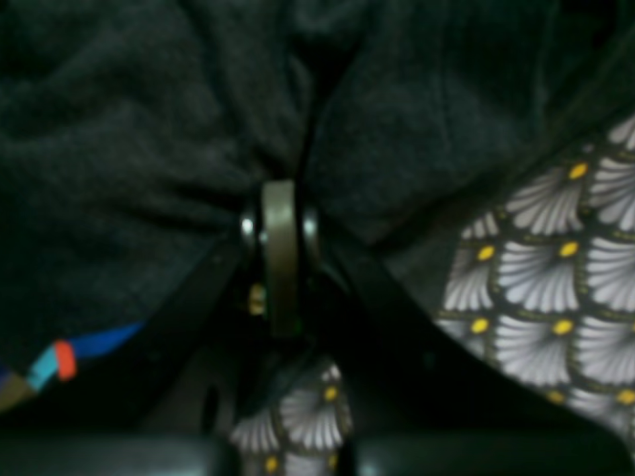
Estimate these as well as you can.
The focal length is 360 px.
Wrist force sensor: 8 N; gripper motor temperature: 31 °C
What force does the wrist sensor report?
8 N
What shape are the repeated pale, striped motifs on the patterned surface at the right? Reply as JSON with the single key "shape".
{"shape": "fan"}
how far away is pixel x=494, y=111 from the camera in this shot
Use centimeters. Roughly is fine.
11 cm
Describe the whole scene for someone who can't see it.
A crumpled dark cloth covers much of the view, lying over a surface with a repeating grey, white and yellow pattern. A dark gripper reaches in from the bottom toward the cloth. Some bright blue and orange-red shows at the lower left.
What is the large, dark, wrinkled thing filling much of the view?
A piece of dark cloth
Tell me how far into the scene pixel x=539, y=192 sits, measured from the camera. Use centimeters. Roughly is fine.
13 cm
